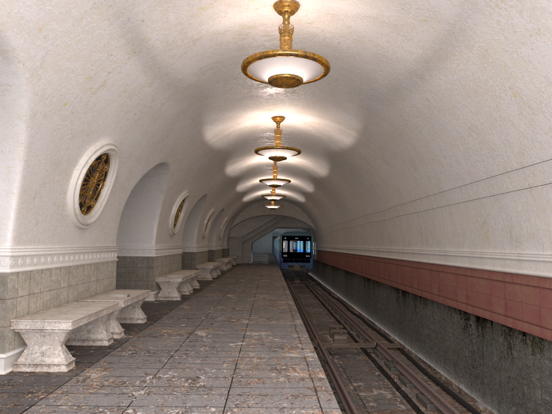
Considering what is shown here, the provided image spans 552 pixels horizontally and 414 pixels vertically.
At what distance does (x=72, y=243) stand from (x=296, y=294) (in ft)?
56.4

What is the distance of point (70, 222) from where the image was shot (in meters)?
6.10

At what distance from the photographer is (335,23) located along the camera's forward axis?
19.0 feet

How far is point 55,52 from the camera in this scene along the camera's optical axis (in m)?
4.28

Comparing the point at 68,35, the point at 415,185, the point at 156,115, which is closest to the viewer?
the point at 68,35

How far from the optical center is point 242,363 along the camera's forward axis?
5.17 meters

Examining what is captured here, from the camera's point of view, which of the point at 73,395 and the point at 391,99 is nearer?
the point at 73,395

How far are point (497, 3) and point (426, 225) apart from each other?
5.41 m

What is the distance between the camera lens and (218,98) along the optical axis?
26.9ft

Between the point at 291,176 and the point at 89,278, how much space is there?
12.5m

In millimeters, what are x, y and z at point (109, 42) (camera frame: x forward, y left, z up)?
(4813, 1680, 1653)

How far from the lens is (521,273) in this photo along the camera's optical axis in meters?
5.68

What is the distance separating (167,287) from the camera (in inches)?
424

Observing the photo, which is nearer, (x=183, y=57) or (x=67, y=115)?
(x=67, y=115)

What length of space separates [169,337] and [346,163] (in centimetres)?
731

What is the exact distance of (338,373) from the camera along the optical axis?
8.63m

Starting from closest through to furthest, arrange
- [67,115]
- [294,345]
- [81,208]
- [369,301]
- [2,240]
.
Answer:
[2,240] → [67,115] → [294,345] → [81,208] → [369,301]

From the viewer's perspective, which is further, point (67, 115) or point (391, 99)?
point (391, 99)

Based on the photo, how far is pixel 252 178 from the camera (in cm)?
1874

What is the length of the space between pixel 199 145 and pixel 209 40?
447 cm

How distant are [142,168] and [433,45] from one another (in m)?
5.14

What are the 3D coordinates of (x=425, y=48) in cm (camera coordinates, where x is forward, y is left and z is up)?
(550, -172, 182)

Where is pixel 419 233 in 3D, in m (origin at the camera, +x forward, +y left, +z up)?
(9.52, -2.86, -0.52)
